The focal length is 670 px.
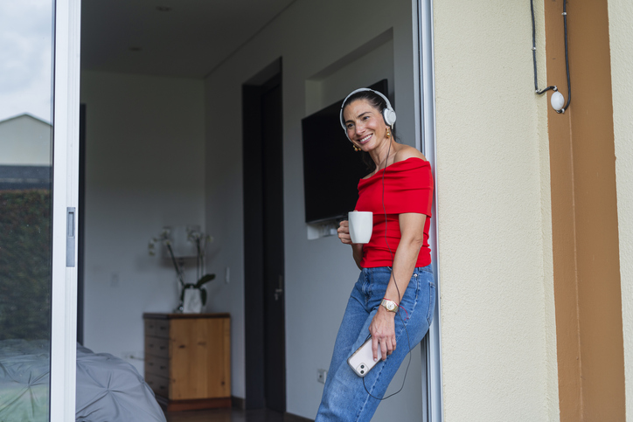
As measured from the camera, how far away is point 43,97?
1893 millimetres

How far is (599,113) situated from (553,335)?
80cm

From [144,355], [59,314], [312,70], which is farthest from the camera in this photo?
[144,355]

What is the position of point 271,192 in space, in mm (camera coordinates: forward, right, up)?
(5203, -348, 142)

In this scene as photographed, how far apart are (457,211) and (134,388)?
1600 millimetres

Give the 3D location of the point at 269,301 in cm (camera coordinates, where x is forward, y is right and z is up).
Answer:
(510, -35, -69)

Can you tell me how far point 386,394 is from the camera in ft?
11.3

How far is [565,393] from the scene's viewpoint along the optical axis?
7.73 ft

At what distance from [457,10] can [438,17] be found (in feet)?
0.31

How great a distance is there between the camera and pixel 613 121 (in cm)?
224

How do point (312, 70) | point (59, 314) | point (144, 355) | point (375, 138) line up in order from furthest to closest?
point (144, 355), point (312, 70), point (375, 138), point (59, 314)

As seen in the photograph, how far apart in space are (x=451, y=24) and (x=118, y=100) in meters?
4.39

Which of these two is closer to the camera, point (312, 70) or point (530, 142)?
point (530, 142)

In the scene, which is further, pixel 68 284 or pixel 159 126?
pixel 159 126

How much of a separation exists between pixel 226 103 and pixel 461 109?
146 inches

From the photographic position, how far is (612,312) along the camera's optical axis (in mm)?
2273

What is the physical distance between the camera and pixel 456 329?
7.39 ft

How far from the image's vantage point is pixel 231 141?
563 cm

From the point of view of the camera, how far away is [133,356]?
582 centimetres

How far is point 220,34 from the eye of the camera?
5164 millimetres

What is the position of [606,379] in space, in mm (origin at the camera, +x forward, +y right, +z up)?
(2283, 984, -573)

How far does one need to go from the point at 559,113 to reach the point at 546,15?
1.25 feet

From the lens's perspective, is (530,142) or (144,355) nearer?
(530,142)
